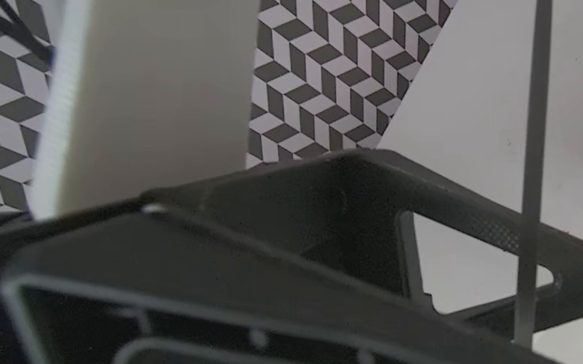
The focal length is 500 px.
Q1. Point x=131, y=36 is how far from the camera, in centimetres? No need to be exact.
A1. 11 centimetres

Q2. I want the one farther from the camera, point x=524, y=244 or point x=457, y=38.
A2. point x=457, y=38

Q3. please estimate depth for point x=60, y=296
I need it in centimetres. No need to be exact.
A3. 9 centimetres

